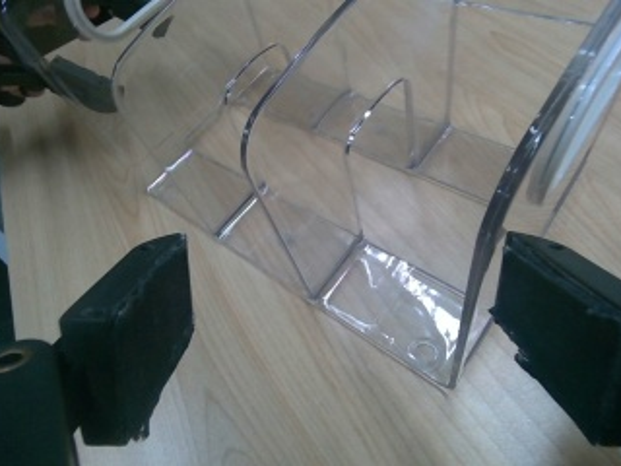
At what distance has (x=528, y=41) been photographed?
29.5 centimetres

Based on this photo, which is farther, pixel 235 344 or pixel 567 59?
pixel 567 59

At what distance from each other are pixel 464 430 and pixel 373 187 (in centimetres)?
14.0

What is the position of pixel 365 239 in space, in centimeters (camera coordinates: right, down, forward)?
(3.1, 0.4, 24.1)

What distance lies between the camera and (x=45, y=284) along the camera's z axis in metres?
0.280

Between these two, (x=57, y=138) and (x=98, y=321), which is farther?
(x=57, y=138)

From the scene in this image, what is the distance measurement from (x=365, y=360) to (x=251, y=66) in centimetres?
26.4

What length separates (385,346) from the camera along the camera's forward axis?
0.207m

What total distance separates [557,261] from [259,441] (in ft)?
0.539

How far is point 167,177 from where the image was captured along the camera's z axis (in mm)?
307

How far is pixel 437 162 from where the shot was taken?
258 millimetres

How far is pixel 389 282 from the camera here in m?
0.224

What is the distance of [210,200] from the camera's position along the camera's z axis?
0.935 feet

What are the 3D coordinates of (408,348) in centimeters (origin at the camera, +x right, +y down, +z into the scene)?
(4.7, 5.6, 20.4)

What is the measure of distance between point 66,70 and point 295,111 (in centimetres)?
14.9

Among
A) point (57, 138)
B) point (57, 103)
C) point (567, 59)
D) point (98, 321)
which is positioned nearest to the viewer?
point (98, 321)

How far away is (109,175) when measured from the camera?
324 mm
